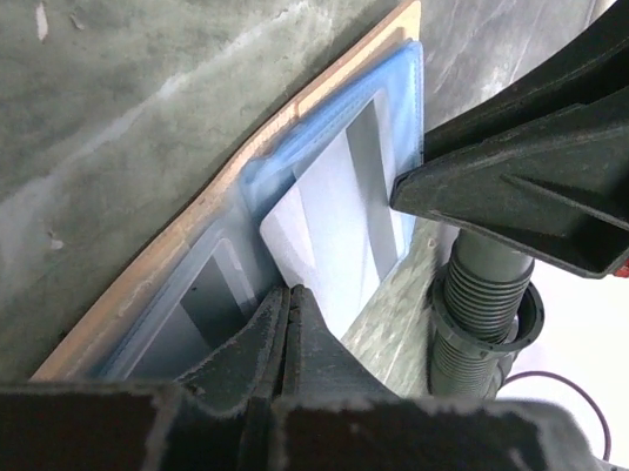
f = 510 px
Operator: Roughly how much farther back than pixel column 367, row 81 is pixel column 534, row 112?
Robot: 2.4 centimeters
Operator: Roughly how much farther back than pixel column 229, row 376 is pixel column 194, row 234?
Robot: 3.0 centimeters
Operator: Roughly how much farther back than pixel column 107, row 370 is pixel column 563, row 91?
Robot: 6.4 centimeters
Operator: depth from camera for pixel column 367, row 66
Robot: 14.7 centimeters
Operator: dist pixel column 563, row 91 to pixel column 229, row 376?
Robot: 14.3 centimeters
